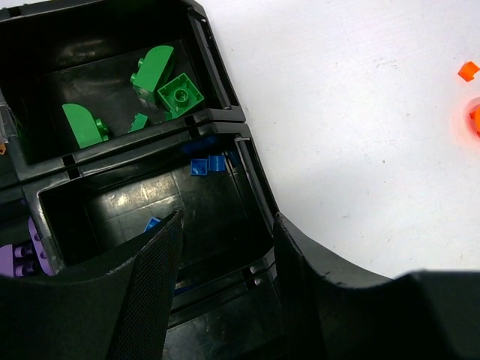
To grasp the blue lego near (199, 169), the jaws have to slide left.
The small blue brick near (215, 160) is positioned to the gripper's left.
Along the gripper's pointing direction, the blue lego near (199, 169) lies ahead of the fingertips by 11.1 cm.
